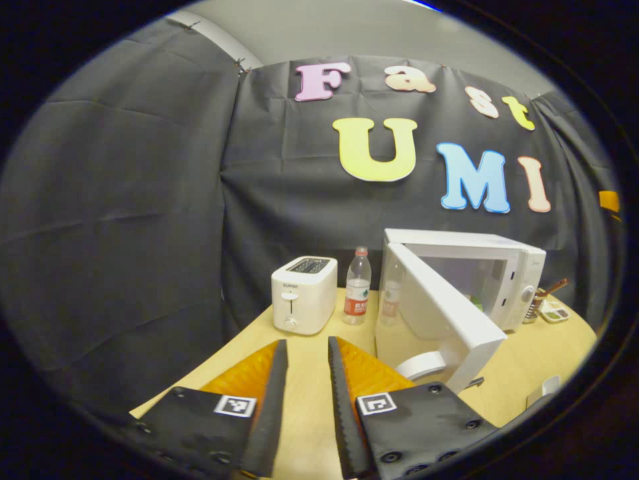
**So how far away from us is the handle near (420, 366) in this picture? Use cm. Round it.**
Its depth is about 12 centimeters.

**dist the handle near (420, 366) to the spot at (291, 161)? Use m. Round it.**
Roughly 0.84 meters.

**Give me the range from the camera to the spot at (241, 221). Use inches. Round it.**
34 inches from the camera.

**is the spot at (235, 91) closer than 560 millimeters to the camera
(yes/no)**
No

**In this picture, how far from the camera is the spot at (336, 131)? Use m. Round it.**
It's roughly 0.77 meters from the lens.

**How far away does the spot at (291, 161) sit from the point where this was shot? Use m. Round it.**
Approximately 0.80 meters.

